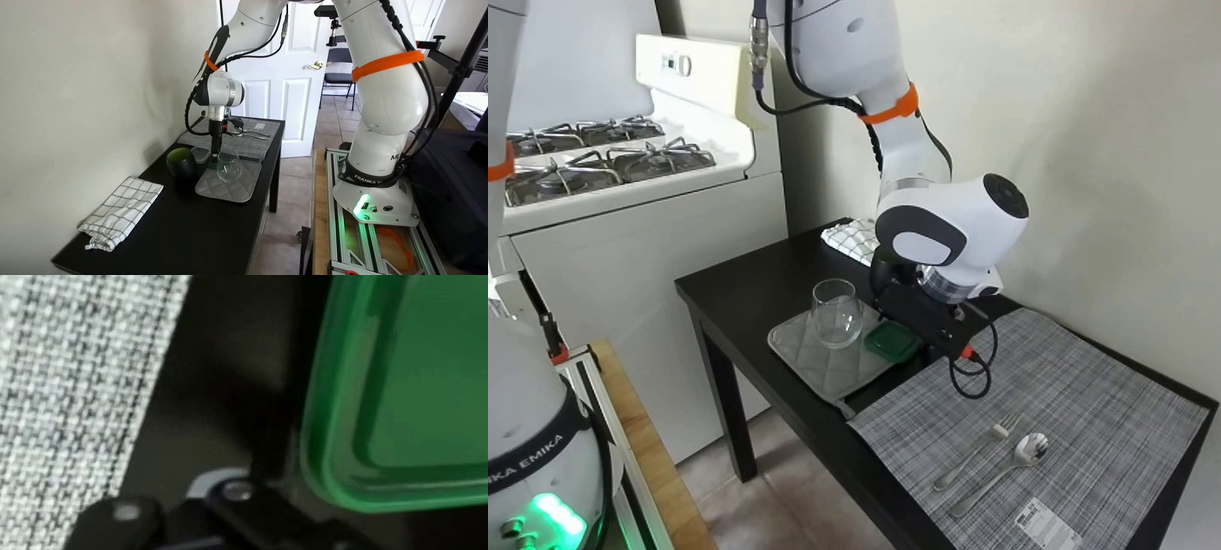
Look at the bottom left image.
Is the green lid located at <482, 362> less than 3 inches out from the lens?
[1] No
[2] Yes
[1]
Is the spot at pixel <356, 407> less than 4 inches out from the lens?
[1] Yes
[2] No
[2]
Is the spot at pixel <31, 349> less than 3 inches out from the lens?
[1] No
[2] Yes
[1]
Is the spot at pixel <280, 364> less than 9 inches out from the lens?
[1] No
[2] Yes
[2]
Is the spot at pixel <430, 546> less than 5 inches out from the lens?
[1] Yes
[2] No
[2]
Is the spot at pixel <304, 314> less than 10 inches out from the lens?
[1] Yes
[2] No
[1]
